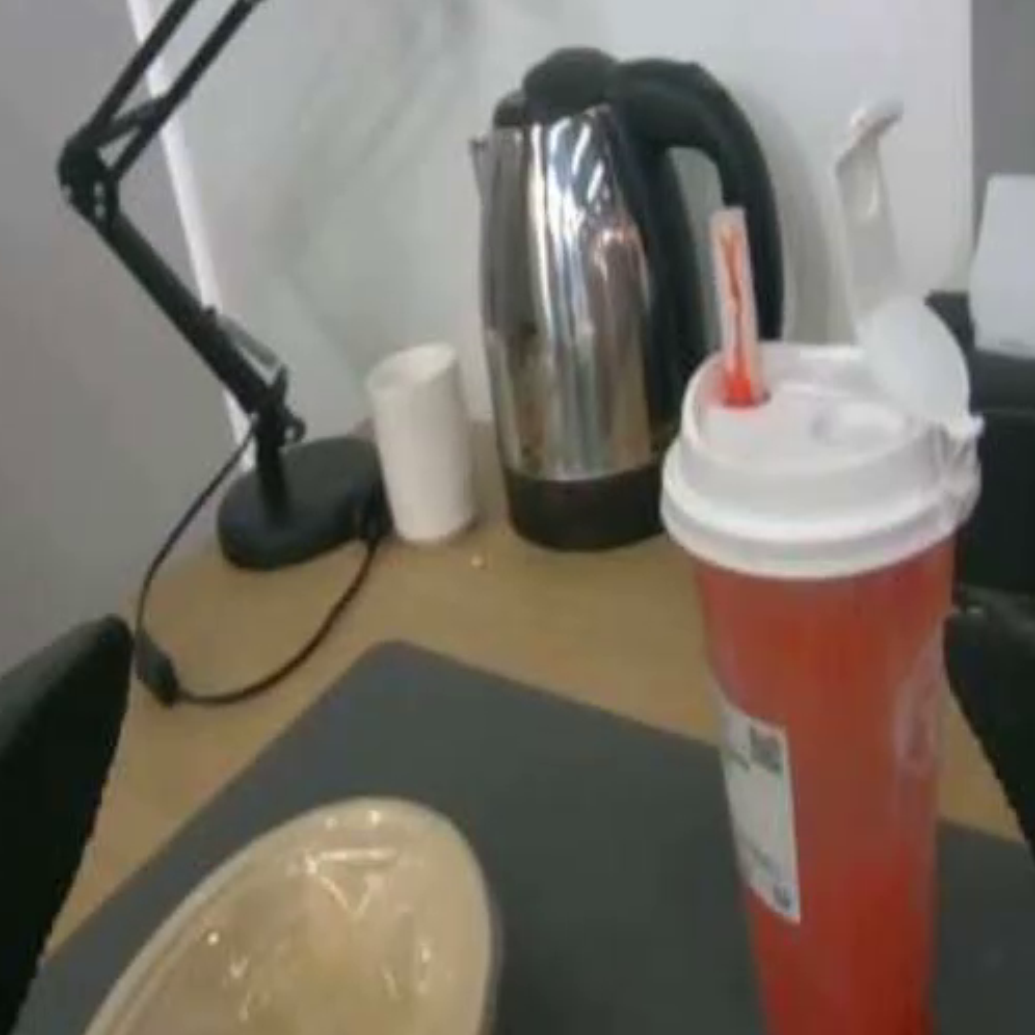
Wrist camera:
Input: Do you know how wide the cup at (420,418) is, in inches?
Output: 2.6 inches
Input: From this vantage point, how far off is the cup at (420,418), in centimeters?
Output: 72.0 centimeters
